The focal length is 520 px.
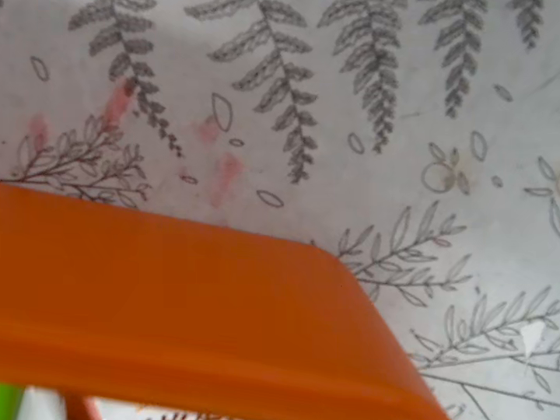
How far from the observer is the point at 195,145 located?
4.59 inches

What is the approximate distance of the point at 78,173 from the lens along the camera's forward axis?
4.45 inches

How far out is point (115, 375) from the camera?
0.066m

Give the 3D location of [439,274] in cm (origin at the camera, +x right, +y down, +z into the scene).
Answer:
(3.9, 1.5, 14.0)

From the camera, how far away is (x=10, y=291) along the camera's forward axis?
0.073 m

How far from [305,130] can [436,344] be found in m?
0.067

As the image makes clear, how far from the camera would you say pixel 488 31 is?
0.399 feet

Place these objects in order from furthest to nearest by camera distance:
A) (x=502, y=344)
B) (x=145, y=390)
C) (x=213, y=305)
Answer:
(x=502, y=344), (x=213, y=305), (x=145, y=390)

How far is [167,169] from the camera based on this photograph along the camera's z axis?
0.384 feet

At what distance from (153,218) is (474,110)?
0.252 feet

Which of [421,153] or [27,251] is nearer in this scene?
[27,251]

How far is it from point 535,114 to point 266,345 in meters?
0.087

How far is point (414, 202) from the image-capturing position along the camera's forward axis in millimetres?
132

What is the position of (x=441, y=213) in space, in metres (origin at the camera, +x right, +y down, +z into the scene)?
(0.038, 0.001, 0.134)

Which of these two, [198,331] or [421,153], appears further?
[421,153]

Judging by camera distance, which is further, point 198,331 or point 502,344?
point 502,344

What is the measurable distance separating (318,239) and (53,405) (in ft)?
0.233

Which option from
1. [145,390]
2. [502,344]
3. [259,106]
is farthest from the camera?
[502,344]

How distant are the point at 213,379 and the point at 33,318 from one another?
1.04 inches

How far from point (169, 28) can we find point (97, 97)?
2.1 centimetres

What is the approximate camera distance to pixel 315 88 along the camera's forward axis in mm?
118

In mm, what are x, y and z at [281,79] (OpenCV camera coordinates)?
(0, -27, 116)

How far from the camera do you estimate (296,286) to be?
10.5 cm
